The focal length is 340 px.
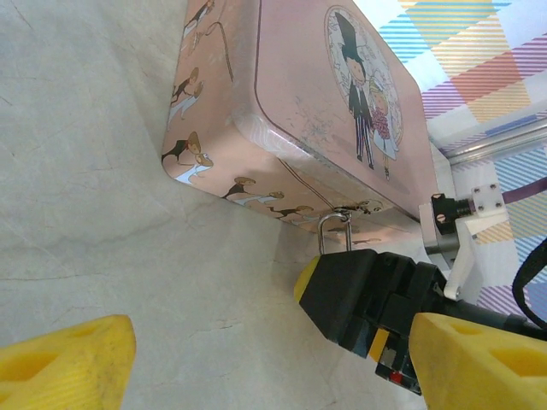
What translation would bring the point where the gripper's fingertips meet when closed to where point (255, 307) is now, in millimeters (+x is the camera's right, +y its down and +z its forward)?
(-10, 36, 140)

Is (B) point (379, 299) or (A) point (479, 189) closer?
(B) point (379, 299)

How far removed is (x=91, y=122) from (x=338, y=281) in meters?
0.17

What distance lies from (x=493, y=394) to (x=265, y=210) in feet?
0.66

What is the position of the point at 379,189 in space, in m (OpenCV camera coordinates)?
(0.074, -0.011, 0.222)

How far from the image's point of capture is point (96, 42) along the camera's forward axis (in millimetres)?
195

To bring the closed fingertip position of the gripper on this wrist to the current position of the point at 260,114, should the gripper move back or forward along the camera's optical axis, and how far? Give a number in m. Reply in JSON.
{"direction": "forward", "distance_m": 0.060}

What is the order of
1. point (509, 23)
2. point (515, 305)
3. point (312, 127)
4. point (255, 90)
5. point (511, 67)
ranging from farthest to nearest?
point (515, 305), point (511, 67), point (509, 23), point (312, 127), point (255, 90)

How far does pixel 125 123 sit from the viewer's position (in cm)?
19.6

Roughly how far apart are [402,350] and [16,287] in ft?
0.61

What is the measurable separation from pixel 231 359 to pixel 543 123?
2.515ft

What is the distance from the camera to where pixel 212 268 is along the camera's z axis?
21.5 centimetres

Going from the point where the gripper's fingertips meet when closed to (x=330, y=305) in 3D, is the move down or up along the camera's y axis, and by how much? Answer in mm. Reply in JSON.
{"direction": "down", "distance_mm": 25}

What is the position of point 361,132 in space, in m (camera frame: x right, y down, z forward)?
(0.063, -0.049, 0.226)

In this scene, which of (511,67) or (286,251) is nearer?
(286,251)

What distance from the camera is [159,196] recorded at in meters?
0.20

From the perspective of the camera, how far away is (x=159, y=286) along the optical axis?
186 millimetres

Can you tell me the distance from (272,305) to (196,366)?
72 mm

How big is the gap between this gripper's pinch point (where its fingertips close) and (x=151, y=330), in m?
0.11

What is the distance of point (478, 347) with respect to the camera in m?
0.07

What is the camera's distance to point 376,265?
20.6cm

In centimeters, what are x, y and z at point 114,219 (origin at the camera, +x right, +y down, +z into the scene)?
(-8.2, 0.7, 17.7)

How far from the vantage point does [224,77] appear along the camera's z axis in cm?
17.5

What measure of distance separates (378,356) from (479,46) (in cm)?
51.6

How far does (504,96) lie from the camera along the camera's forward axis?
0.60 m

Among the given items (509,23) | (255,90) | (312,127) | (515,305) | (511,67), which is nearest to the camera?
(255,90)
